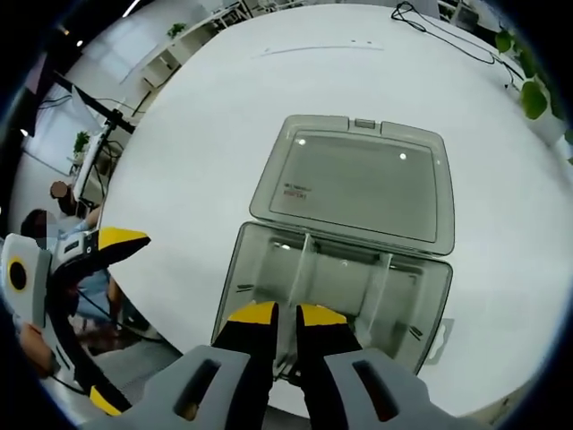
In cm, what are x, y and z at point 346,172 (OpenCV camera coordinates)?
(5.0, -3.9, 15.1)

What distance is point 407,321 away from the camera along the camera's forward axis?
120 mm

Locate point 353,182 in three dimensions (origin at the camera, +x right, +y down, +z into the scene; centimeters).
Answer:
(5.4, -3.0, 14.7)

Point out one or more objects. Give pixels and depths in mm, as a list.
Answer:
- box (235, 269): 139 mm

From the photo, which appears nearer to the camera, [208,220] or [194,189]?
[208,220]

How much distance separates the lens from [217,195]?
0.219 meters

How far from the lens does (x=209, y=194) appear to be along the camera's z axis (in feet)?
0.735

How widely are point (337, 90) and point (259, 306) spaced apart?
26.6cm

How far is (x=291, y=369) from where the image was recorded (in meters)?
0.115

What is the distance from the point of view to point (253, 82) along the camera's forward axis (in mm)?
270

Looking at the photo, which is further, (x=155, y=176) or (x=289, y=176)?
(x=155, y=176)

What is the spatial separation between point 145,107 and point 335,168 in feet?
15.076

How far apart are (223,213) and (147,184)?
0.746ft

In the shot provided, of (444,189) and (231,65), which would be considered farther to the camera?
(231,65)

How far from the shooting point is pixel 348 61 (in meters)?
0.222

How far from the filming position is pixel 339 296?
0.484 ft

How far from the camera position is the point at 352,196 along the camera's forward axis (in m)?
0.143

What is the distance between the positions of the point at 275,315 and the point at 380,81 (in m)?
0.304
